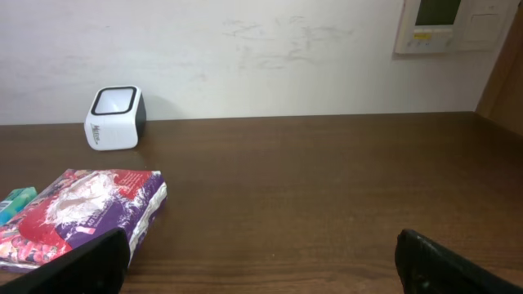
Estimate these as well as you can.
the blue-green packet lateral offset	left by 28 cm
